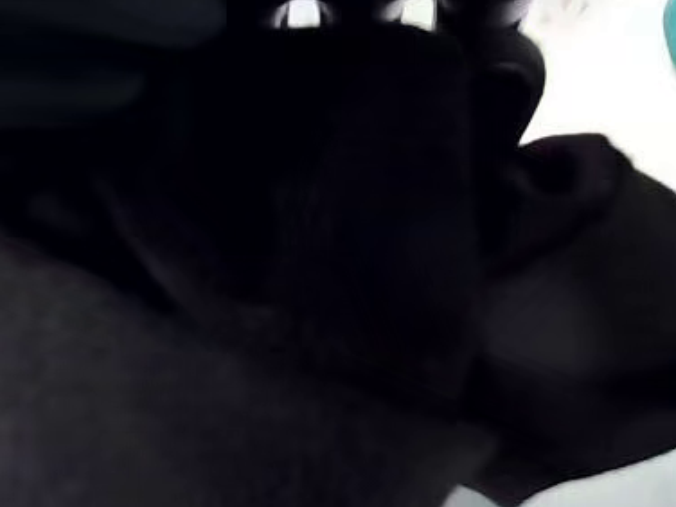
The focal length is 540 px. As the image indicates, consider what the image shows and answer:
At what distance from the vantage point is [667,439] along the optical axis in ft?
0.280

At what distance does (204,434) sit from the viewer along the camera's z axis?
0.057 metres

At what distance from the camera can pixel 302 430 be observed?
0.196ft

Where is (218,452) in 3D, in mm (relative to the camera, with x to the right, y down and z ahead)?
(-13, 21, 58)

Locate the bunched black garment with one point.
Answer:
[304,371]

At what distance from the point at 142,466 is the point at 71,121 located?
35 mm

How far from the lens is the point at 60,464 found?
0.182 feet

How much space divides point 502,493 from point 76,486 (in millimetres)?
61

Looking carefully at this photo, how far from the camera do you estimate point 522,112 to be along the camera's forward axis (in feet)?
0.263

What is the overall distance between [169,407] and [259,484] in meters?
0.013

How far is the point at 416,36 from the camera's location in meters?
0.072

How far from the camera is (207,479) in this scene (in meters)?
0.057

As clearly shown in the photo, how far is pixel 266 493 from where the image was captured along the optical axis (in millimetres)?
58

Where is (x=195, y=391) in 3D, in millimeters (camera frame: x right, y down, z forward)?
(-15, 15, 57)
